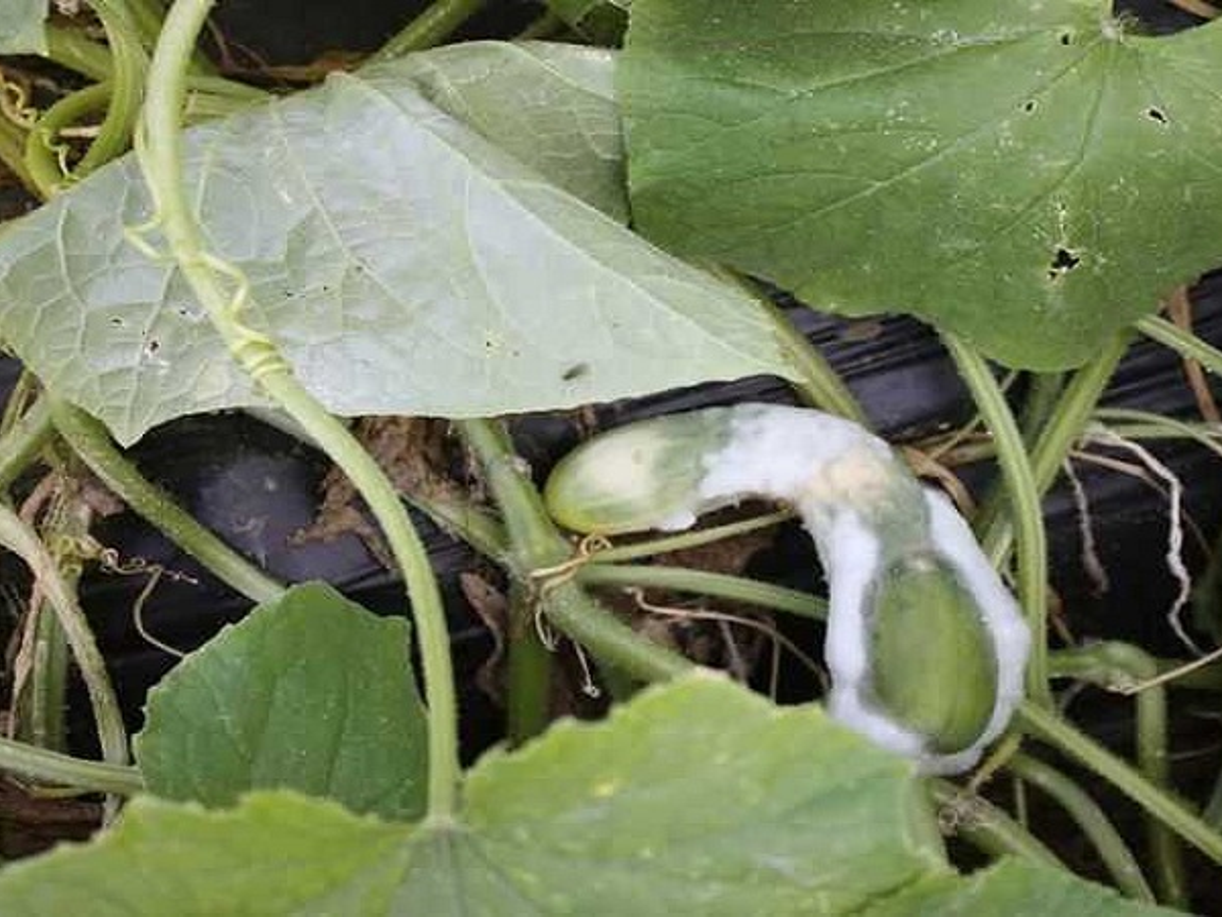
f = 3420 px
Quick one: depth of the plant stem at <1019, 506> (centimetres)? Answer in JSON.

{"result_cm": 92.4}

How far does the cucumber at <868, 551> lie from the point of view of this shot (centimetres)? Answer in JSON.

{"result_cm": 90.5}

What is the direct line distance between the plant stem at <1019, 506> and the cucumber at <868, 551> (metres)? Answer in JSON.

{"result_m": 0.047}

